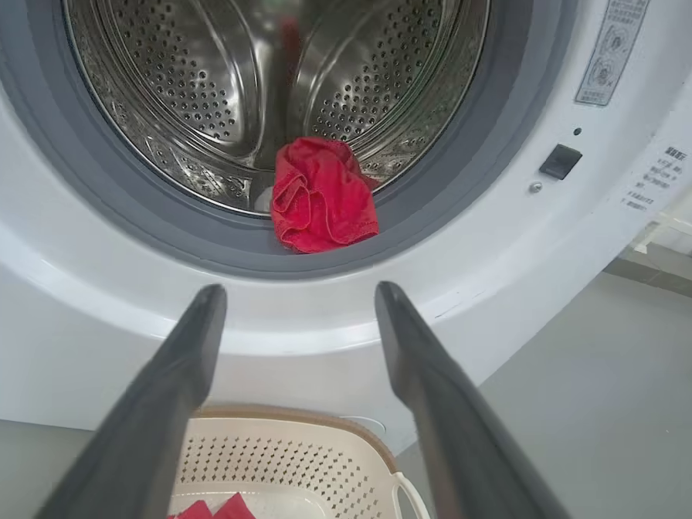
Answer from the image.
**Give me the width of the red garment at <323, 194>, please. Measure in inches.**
Probably around 3.7 in.

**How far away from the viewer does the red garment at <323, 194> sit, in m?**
Approximately 0.339 m.

